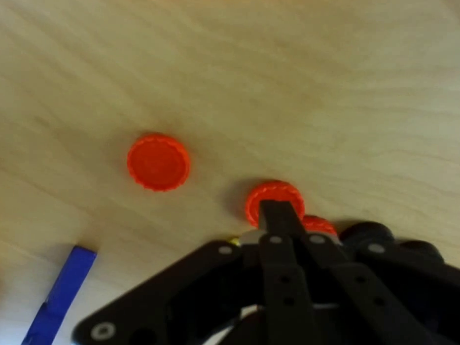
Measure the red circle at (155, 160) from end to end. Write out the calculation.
Real span ≈ 3.2 cm
Edges: (128, 152), (189, 172)
Span in the image = √((189 - 128)² + (172 - 152)²) = 64 px
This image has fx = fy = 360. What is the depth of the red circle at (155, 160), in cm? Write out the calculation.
Depth = focal length × real span / span in the image = 360 × 3.2 / 64 = 18.0 cm
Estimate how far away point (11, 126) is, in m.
0.18
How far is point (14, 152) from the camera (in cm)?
19.1
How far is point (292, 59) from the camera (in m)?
0.15
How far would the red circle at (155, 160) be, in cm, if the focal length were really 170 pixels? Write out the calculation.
Depth = focal length × real span / span in the image = 170 × 3.2 / 64 = 8.5 cm
